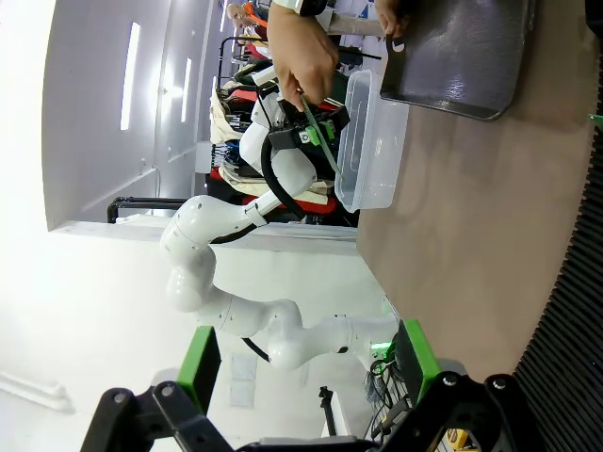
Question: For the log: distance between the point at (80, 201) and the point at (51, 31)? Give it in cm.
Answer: Roughly 133 centimeters

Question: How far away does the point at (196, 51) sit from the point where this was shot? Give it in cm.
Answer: Roughly 511 centimeters

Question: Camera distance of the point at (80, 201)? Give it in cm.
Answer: Roughly 228 centimeters

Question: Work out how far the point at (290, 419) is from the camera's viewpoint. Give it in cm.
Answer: Roughly 244 centimeters

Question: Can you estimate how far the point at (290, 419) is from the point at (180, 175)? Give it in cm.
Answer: Roughly 437 centimeters

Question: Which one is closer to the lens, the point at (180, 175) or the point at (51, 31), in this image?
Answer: The point at (51, 31)

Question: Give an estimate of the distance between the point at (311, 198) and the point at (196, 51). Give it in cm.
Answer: Roughly 461 centimeters

